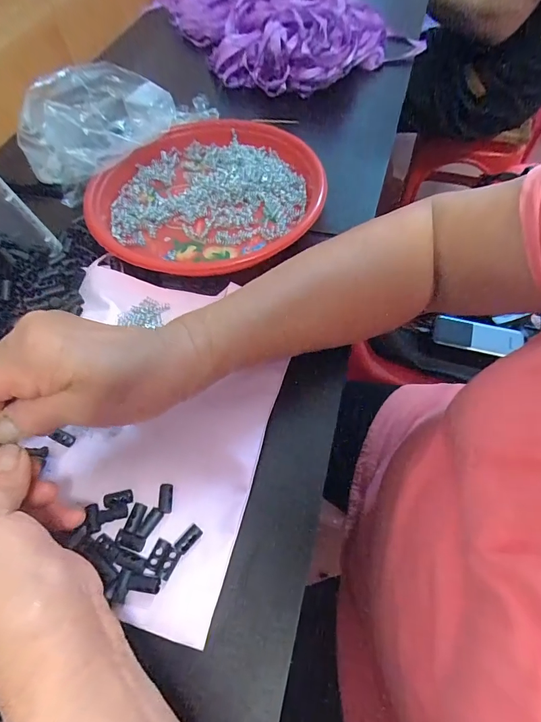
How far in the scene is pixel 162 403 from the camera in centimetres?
22.4

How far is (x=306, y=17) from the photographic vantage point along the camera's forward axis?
473 mm

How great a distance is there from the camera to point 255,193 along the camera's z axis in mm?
402

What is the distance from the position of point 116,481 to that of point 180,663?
0.12 m

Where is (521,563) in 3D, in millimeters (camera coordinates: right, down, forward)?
(122, 98, 186)

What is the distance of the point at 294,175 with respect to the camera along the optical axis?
0.41m

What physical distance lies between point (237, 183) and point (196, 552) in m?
0.35

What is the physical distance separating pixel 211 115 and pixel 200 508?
0.45m

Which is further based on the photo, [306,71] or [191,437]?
[306,71]

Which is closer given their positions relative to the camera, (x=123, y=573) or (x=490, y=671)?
(x=490, y=671)

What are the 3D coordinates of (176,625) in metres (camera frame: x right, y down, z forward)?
(-0.056, 0.158, 0.229)

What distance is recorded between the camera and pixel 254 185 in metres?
0.40

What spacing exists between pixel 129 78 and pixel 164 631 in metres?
0.55

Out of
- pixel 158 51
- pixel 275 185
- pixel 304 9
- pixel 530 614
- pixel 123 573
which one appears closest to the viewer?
pixel 530 614

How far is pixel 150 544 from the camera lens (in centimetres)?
25.4

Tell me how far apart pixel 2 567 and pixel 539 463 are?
0.25 meters

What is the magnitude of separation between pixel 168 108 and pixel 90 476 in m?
0.40

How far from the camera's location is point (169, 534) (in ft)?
0.85

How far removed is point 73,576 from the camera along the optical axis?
0.18 m

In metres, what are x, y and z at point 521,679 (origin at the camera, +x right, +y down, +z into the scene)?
(0.109, 0.138, 0.166)

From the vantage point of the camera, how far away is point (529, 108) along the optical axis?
108.1 cm

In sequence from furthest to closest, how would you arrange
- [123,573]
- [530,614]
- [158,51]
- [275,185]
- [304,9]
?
[158,51] → [304,9] → [275,185] → [123,573] → [530,614]

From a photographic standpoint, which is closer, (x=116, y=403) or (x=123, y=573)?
(x=116, y=403)
